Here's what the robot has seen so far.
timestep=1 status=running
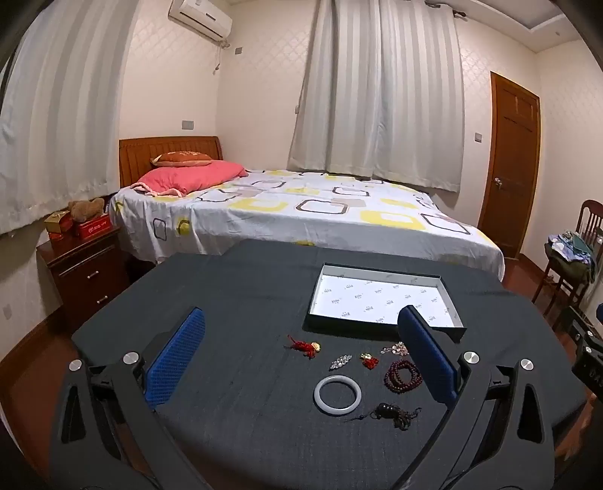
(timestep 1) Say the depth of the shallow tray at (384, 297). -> 20.4 inches.
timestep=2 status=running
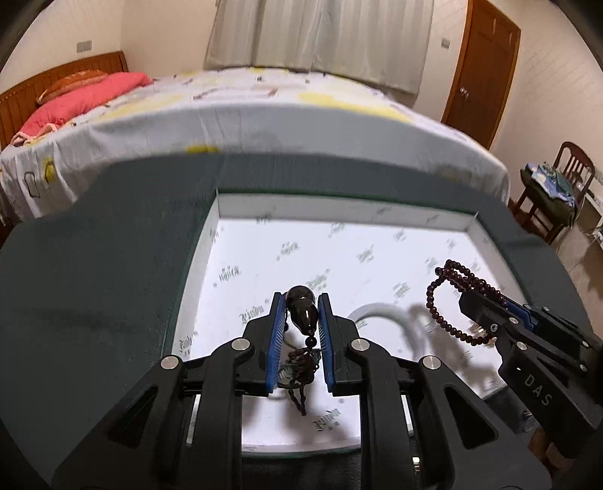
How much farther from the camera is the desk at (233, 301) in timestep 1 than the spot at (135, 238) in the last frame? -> 11.4 inches.
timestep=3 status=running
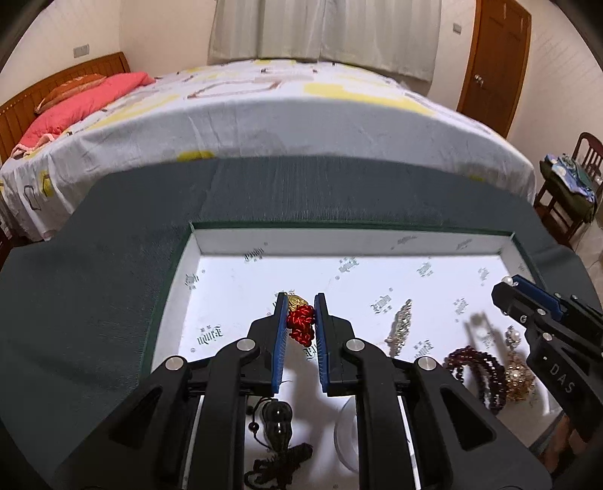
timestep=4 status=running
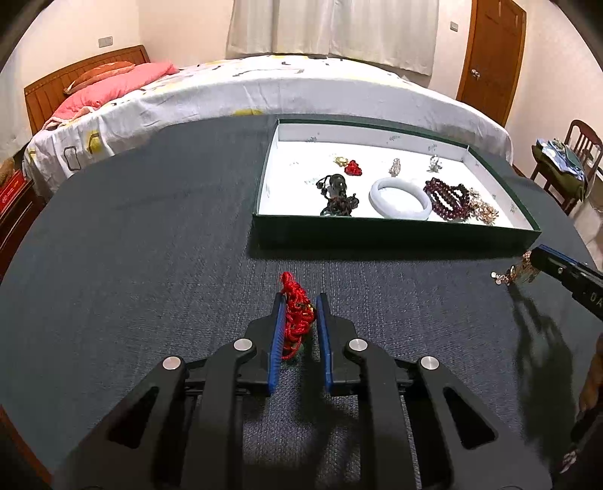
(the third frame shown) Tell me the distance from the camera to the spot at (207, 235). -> 6.8 inches.
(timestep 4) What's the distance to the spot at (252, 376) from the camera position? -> 2.5 inches.
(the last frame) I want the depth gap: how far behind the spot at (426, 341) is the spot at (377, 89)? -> 12.8 inches.
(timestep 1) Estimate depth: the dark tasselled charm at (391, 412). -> 9.9 inches.
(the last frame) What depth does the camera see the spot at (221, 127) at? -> 15.4 inches.
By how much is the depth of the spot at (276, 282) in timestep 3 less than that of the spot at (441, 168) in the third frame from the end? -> 11.2 inches.
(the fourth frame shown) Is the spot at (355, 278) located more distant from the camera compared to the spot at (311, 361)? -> Yep.
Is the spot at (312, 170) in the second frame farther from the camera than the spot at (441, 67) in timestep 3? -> Nope.
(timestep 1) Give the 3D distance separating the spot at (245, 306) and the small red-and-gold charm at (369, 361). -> 10.9 inches.
